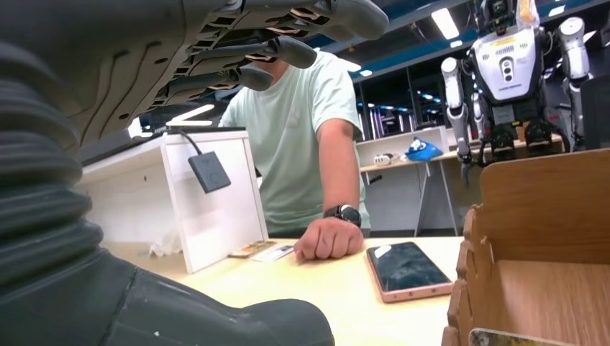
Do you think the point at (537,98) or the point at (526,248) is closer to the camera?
point at (526,248)
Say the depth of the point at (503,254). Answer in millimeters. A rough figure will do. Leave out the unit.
184
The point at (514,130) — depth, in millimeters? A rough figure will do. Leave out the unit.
1793
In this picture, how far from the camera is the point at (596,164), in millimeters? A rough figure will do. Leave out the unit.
153
